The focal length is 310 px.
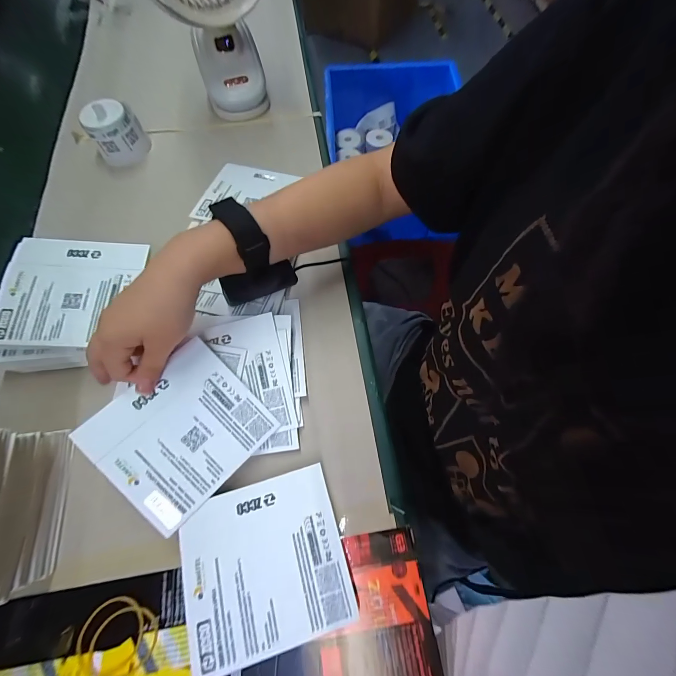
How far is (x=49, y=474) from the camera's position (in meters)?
0.261

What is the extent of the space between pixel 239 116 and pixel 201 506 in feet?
1.665

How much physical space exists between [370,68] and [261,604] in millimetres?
970

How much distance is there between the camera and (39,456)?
252mm

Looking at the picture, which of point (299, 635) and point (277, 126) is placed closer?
point (299, 635)

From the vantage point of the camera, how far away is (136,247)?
324 millimetres

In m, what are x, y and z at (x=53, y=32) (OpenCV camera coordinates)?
(-0.796, -0.856, 0.875)

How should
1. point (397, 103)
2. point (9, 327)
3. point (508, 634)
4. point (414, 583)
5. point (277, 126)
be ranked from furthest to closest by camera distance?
point (397, 103) > point (277, 126) > point (9, 327) > point (414, 583) > point (508, 634)

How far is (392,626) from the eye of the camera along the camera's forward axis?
24.0cm

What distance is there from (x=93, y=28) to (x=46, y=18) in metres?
0.480

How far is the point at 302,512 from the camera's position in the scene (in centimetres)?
25.5

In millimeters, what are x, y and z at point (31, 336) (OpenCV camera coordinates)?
(-277, -2, 282)

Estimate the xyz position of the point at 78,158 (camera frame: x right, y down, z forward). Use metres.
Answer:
(-0.374, -0.259, 0.451)

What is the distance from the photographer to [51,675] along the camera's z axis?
230mm

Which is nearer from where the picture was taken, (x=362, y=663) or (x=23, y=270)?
(x=362, y=663)

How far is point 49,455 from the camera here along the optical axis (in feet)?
0.860

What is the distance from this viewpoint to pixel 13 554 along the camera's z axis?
0.223 metres

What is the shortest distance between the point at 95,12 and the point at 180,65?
0.501 ft

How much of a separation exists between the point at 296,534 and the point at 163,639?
12.4 centimetres

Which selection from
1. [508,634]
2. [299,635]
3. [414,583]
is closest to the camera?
[508,634]

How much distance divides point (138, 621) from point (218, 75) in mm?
606

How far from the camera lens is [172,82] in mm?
731

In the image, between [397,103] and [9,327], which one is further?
[397,103]
